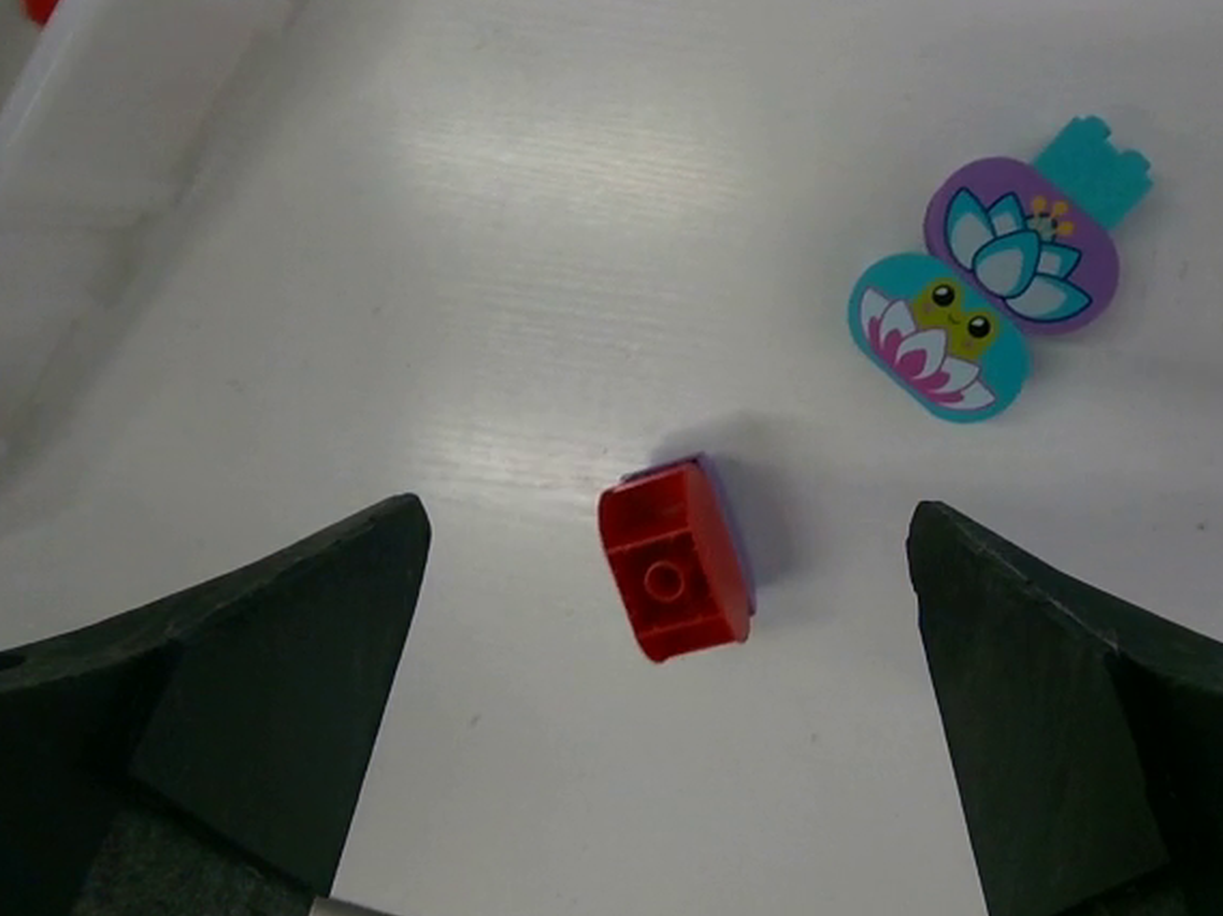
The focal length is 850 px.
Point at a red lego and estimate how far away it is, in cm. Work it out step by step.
Position in the image: (665, 532)
Edges: (645, 471), (704, 647)
Size in pixels = √((704 - 645)² + (647 - 471)²) = 186 px
Real size ≈ 6.1 cm
Distance = focal length · real size / size in pixels = 850 · 6.1 / 186 = 27.9 cm
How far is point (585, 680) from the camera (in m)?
0.349
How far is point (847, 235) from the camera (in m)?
0.300
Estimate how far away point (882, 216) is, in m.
0.297
